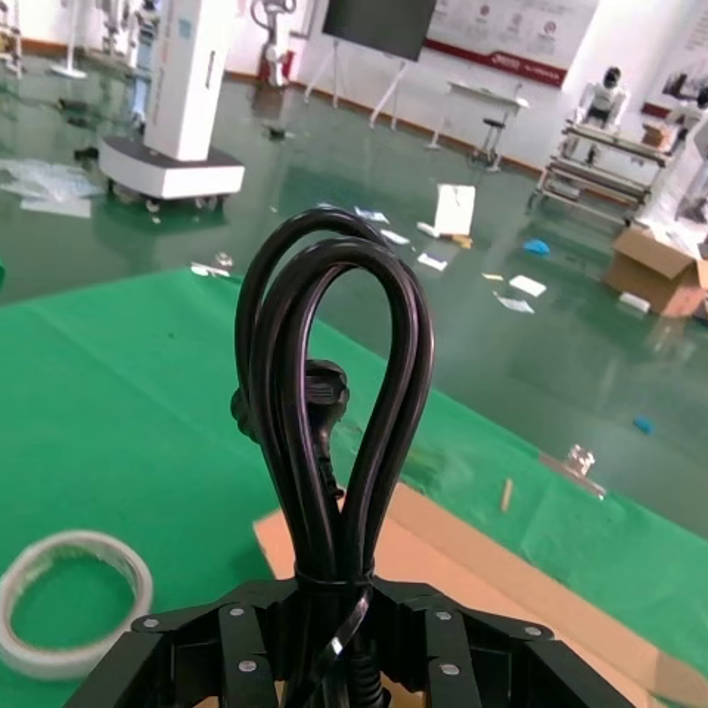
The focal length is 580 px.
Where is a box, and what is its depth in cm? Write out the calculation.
Pixel: (654, 272)
Endpoints: (653, 311), (678, 251)
Size in pixels = √((678 - 653)² + (311 - 251)²) = 65 px
Actual size ≈ 39.0 cm
Distance = focal length · actual size / size in pixels = 580 · 39.0 / 65 = 348.0 cm
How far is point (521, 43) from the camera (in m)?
6.637
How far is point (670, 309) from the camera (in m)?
3.636
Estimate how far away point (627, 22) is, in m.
6.183
